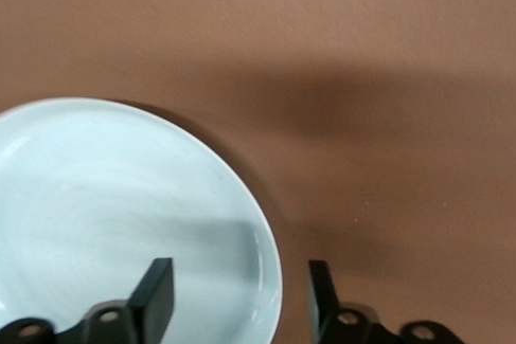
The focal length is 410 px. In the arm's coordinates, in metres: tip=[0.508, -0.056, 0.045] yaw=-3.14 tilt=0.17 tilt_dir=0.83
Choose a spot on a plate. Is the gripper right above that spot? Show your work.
Plate: at (60, 198)
Going straight down, the gripper lands at: (255, 237)
Error right in the image: about -0.103 m
Error up in the image: about 0.015 m
Image right, in the arm's axes = (cos(yaw), sin(yaw)) = (cos(-3.14), sin(-3.14)) = (-1.000, -0.002)
Image up, in the arm's axes = (-sin(yaw), cos(yaw)) = (0.002, -1.000)
Move = error right * image right + error up * image up = -0.103 * (-1.000, -0.002) + 0.015 * (0.002, -1.000) = (0.103, -0.015) m
Goal = tip + move = (0.508, -0.056) + (0.103, -0.015) = (0.611, -0.071) m
Length of the move = sqrt(0.103^2 + (-0.015)^2) = 0.104 m
Lined up (within 0.02 m)? 0.104 >= 0.02, so no
